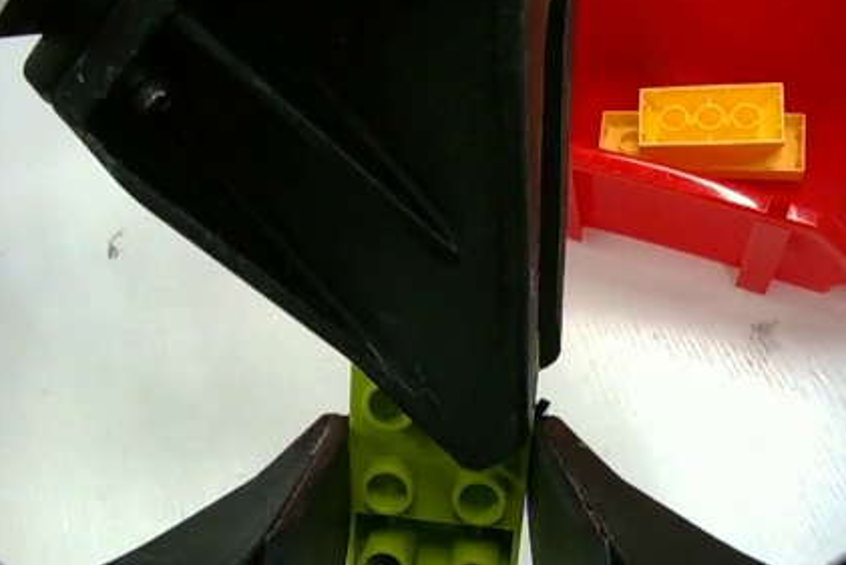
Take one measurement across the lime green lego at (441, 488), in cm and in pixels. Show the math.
True size ~ 3.0 cm
Edges: (352, 481), (524, 495)
Size in pixels = sqrt((524 - 352)**2 + (495 - 481)**2) = 173 px
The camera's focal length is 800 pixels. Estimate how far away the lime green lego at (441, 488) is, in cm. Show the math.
Distance from the camera = focal length * true size / size in pixels = 800 * 3.0 / 173 = 13.9 cm
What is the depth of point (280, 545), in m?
0.088
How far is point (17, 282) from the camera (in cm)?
47.4
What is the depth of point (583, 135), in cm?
41.1
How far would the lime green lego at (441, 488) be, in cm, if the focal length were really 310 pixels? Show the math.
Distance from the camera = focal length * true size / size in pixels = 310 * 3.0 / 173 = 5.4 cm
